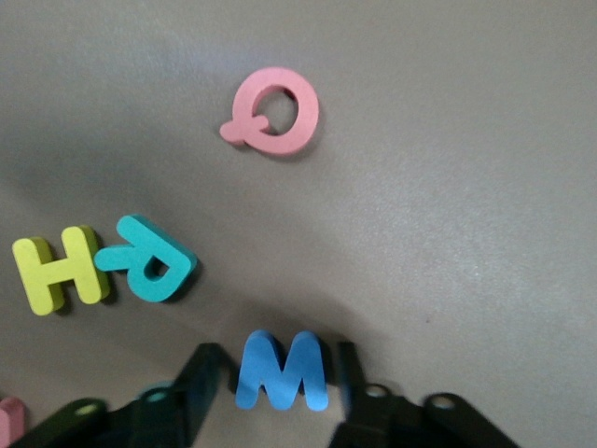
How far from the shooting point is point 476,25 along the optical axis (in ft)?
0.47

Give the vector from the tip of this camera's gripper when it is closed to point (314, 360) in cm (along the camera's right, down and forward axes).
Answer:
(1.7, -0.5, -1.8)

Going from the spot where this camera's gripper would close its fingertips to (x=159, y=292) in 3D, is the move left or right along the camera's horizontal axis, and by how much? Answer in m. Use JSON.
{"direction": "left", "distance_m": 0.045}

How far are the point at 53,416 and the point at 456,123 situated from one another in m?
0.17

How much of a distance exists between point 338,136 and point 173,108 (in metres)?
0.07

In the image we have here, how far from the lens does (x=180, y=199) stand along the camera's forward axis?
0.15m

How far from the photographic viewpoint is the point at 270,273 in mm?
150

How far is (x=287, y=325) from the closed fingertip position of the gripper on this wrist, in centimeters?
2.2

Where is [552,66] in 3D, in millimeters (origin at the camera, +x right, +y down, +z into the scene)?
(101, -64, 143)

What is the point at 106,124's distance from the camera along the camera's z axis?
14.5cm

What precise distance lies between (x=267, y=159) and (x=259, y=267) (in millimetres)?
44

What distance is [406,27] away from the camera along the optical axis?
0.14 metres

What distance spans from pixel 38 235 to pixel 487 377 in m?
0.20

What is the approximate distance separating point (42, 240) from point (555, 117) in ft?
0.71

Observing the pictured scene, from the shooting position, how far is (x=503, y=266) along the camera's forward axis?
0.15 metres

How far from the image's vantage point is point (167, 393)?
11.4 cm

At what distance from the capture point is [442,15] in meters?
0.14

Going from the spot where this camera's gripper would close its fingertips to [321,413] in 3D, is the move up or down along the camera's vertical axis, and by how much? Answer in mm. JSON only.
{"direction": "down", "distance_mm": 21}

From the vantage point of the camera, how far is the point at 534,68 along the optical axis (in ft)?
0.47

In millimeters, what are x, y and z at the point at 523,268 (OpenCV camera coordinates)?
(93, 18, 150)

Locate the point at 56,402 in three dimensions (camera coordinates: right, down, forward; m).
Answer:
(-0.106, 0.077, 0.155)

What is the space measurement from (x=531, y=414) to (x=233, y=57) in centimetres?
19.6
